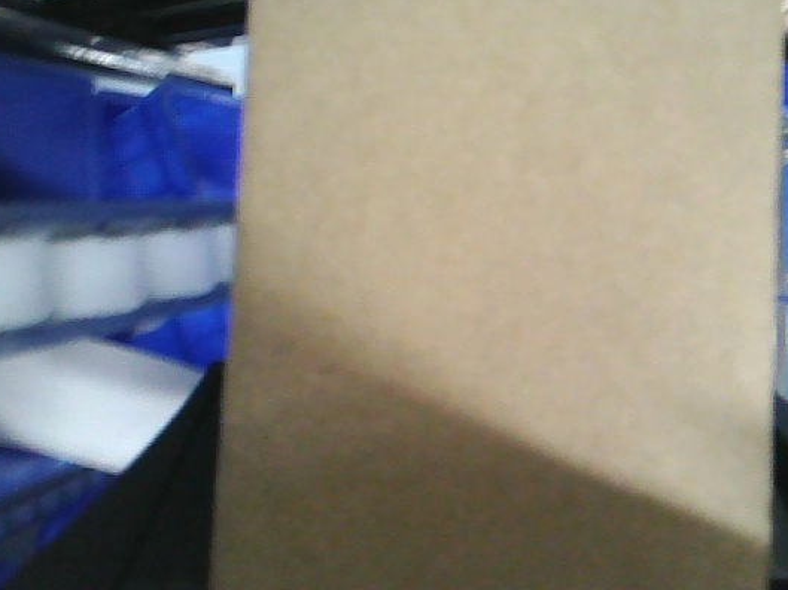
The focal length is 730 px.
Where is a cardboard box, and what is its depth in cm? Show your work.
Position in the image: (504, 173)
Edges: (238, 226), (776, 239)
Size in the image = √((776 − 238)² + (239 − 226)²) = 538 px
Physical size ≈ 5.7 cm
Depth = focal length × physical size / size in the image = 730 × 5.7 / 538 = 7.7 cm
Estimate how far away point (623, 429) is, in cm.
7.7
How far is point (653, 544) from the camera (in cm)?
7.6
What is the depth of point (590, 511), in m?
0.08
